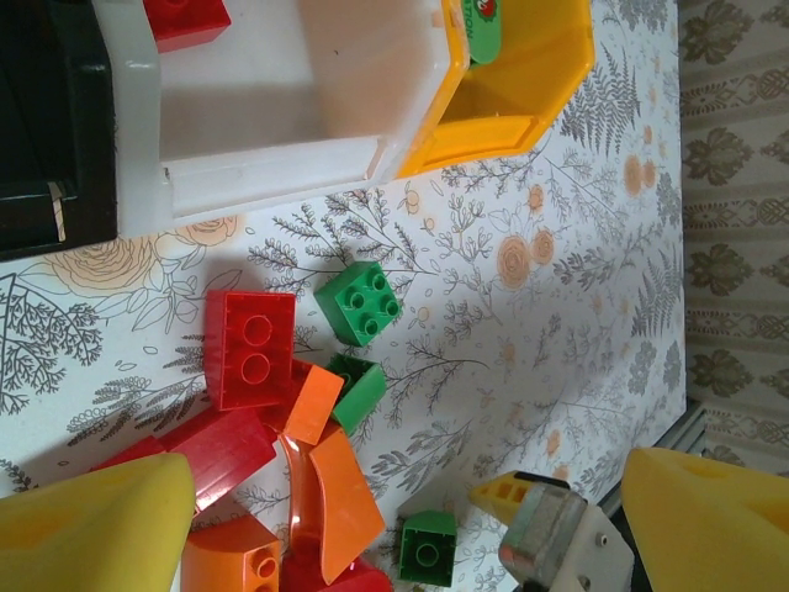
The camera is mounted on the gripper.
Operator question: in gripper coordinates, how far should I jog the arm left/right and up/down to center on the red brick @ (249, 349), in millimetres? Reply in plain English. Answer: In gripper coordinates, pointing the fingers straight at the red brick @ (249, 349) calls for a shift of 64 millimetres to the left and 35 millimetres down.
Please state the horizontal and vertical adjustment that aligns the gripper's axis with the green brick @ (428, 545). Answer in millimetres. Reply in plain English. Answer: In the tool frame, pointing the fingers straight at the green brick @ (428, 545) calls for a shift of 16 millimetres to the right and 188 millimetres down.
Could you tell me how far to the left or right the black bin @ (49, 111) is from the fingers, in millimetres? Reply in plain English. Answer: Relative to the jaws, the side-to-side position of the black bin @ (49, 111) is 99 millimetres to the left.
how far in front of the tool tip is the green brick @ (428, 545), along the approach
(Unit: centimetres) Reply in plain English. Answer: The forward distance from the fingertips along the gripper's axis to the green brick @ (428, 545) is 12 centimetres.
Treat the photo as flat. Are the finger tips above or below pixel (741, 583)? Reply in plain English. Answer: The finger tips appear above pixel (741, 583) in the photo.
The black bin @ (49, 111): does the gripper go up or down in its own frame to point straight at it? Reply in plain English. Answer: To aim directly at the black bin @ (49, 111), the end effector must shift, in its own frame, up.
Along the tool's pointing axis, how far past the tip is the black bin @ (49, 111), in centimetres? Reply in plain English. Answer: The remaining forward travel before the fingers are even with the black bin @ (49, 111) is 7 centimetres.
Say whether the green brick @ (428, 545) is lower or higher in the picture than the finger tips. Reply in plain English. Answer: The green brick @ (428, 545) is lower in the picture.
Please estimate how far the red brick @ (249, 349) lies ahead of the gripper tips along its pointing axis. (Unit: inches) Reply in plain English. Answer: To be level with the red brick @ (249, 349), the gripper must still advance 4 inches.
